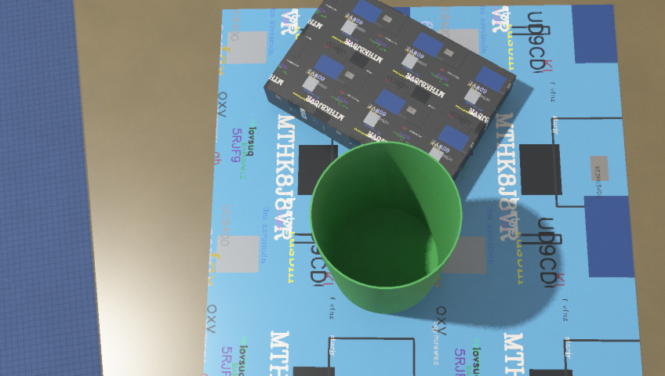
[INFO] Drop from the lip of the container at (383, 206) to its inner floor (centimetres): 16.3 cm
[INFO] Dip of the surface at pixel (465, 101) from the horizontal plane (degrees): 0°
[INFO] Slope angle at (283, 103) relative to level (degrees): 89°
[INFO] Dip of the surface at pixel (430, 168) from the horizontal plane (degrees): 89°
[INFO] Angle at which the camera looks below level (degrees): 74°
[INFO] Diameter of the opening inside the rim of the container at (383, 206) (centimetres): 10.0 cm
